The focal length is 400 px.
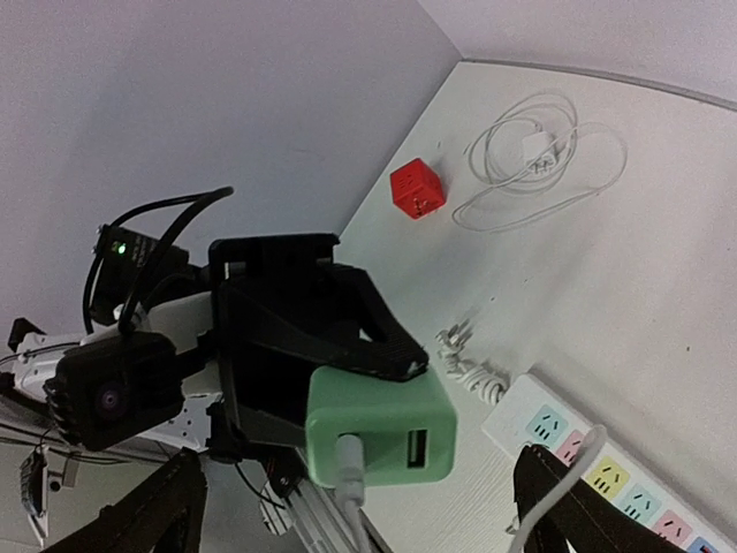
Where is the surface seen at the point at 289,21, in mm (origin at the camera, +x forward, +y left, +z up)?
(525, 111, 400)

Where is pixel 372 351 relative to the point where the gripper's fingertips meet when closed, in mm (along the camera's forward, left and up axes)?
(25, -4, 30)

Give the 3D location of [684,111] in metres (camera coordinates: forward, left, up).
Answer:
(0.354, -0.412, 0.211)

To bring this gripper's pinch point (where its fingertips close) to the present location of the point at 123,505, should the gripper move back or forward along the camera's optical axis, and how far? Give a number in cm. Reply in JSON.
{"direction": "back", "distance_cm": 3.0}

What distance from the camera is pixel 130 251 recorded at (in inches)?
8.11

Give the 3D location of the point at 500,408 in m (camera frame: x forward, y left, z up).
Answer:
(0.384, -0.147, -0.138)

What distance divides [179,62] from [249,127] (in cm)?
15.2

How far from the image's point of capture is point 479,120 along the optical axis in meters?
0.599

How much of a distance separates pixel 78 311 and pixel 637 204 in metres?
0.807

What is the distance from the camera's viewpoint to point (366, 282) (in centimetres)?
16.8

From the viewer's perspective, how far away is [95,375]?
4.45 inches

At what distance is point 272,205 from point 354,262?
0.557ft

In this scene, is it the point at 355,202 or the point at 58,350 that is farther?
the point at 355,202

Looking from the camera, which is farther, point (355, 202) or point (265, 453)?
point (355, 202)

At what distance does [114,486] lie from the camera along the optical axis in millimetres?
690

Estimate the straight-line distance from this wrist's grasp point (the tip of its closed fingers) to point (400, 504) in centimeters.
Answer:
42.8

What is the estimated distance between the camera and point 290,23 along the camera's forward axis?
0.528 meters

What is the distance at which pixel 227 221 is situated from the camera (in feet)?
2.025

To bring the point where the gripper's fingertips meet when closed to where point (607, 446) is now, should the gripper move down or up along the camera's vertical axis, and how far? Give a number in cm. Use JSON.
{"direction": "down", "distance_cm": 10.4}

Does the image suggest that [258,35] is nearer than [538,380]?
No

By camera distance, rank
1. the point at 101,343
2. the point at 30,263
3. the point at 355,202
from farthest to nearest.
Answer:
the point at 355,202, the point at 30,263, the point at 101,343

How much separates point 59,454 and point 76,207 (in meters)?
0.529

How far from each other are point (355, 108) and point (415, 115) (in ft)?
0.444

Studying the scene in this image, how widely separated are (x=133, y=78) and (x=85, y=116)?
85 mm

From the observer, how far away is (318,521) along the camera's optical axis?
504 mm

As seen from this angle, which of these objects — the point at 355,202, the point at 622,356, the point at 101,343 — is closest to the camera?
the point at 101,343

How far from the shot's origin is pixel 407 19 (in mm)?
622
